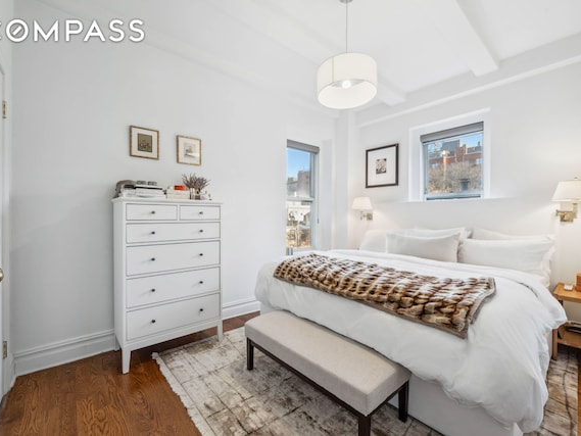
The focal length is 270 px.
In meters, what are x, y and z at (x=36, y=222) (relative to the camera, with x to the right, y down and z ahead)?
(-1.83, 0.03, 1.92)

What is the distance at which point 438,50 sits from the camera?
269 centimetres

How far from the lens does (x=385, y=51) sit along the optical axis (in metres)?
2.70

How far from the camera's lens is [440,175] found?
136 inches

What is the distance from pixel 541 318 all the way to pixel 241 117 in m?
2.99

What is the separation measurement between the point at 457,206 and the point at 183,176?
119 inches

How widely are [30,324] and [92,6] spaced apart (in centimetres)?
239

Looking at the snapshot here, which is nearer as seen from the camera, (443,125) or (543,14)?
(543,14)

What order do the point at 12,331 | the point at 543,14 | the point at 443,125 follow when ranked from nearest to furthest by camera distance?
the point at 12,331 → the point at 543,14 → the point at 443,125

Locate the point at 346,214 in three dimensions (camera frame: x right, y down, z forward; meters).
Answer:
(0.83, -0.04, 4.01)

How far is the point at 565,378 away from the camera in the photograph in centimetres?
188

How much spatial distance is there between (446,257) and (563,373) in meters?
1.06

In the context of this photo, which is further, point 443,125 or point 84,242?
point 443,125

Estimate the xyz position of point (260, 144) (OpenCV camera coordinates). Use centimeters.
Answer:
(-36, -88, 324)

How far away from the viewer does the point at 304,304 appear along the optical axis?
191 centimetres

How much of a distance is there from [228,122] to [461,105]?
273cm

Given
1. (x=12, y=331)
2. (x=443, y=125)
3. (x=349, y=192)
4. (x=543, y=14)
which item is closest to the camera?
(x=12, y=331)

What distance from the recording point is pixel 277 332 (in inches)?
68.0

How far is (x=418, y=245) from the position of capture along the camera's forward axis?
2.71m

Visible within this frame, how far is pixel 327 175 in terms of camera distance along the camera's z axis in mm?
4155

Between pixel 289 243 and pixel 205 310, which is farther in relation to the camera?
pixel 289 243

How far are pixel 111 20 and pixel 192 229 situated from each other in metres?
1.78

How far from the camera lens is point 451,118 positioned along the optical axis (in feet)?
10.8
